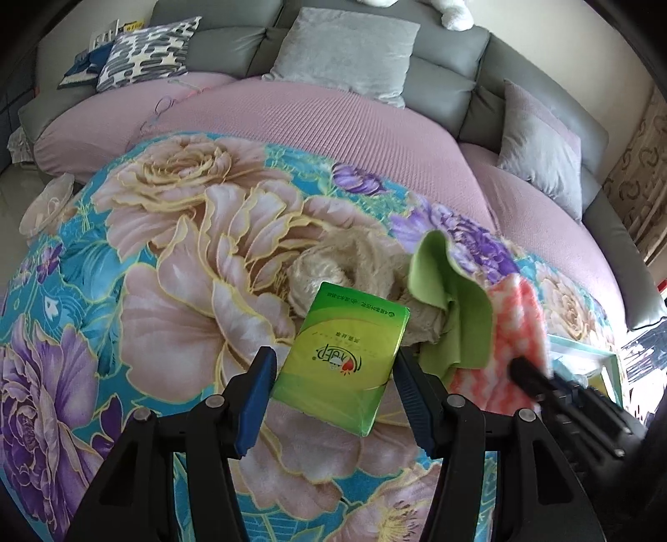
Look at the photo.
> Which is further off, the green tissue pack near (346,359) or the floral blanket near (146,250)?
the floral blanket
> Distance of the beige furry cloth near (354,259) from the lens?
18.5 cm
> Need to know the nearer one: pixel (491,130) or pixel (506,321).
pixel (506,321)
